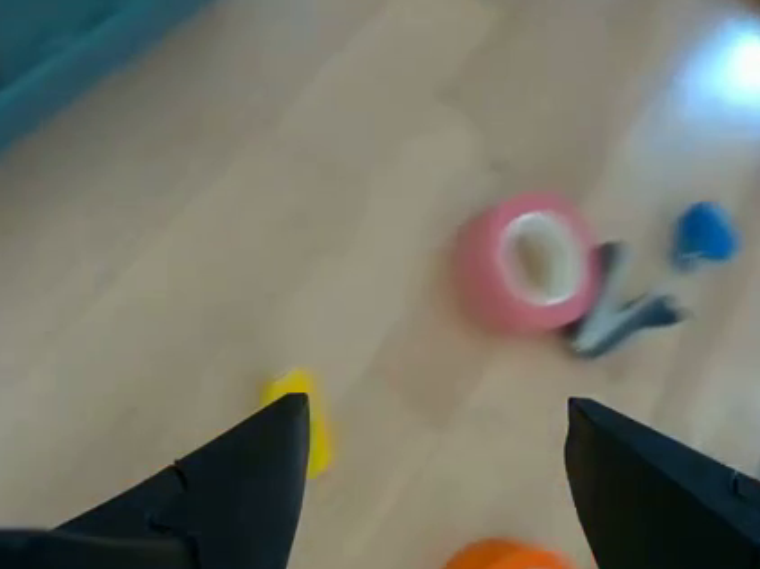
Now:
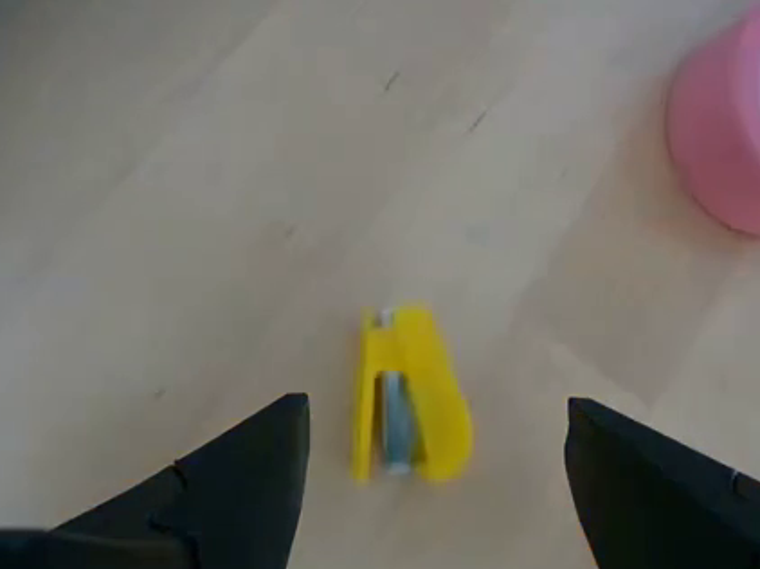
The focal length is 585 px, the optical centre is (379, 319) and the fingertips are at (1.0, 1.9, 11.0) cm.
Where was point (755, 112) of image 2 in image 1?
[498, 263]
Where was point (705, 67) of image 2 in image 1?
[474, 233]
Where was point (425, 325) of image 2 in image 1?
[305, 380]
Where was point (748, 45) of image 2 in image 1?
[494, 225]
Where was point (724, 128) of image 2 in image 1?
[482, 271]
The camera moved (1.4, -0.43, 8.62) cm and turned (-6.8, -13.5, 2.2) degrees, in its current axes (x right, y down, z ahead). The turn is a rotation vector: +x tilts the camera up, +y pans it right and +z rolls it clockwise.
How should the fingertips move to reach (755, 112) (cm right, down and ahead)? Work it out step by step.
Same point in image 1: (498, 263)
Lens distortion: small
Corrected for the turn = (498, 263) rotated by (6.8, 13.5, -2.2) degrees = (652, 176)
Parallax in x = 652 − 755 = -103 px
Pixels from centre = 652 − 379 = 273 px
Depth = (focal length × move right − pixels from centre × move ahead) / parallax = (585 × 1.4 − 273 × 8.62) / (-103) = (819 − 2353.26) / (-103) = -1534.26 / (-103) = 14.9 cm
Right of the camera = (x − centre x) × depth / focal length = (755 − 379) × 14.9 / 585 = 9.6 cm
Down from the camera = (y − centre y) × depth / focal length = (112 − 319) × 14.9 / 585 = -5.3 cm
From the fingertips = (right, down, depth) − fingertips = (9.6, -5.3, 14.9) − (1.0, 1.9, 11.0) = (8.6, -7.2, 3.9) cm
Between the fingers? no
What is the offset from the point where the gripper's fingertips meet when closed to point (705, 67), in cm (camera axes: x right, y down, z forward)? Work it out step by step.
Same point in image 1: (474, 233)
Lens distortion: small
Corrected for the turn = (474, 233) rotated by (6.8, 13.5, -2.2) degrees = (624, 145)
Parallax in x = 624 − 705 = -81 px
Pixels from centre = 624 − 379 = 245 px
Depth = (focal length × move right − pixels from centre × move ahead) / parallax = (585 × 1.4 − 245 × 8.62) / (-81) = (819 − 2111.9) / (-81) = -1292.9 / (-81) = 16.0 cm
Right of the camera = (x − centre x) × depth / focal length = (705 − 379) × 16.0 / 585 = 8.9 cm
Down from the camera = (y − centre y) × depth / focal length = (67 − 319) × 16.0 / 585 = -6.9 cm
From the fingertips = (right, down, depth) − fingertips = (8.9, -6.9, 16.0) − (1.0, 1.9, 11.0) = (7.9, -8.8, 5.0) cm
Between the fingers? no
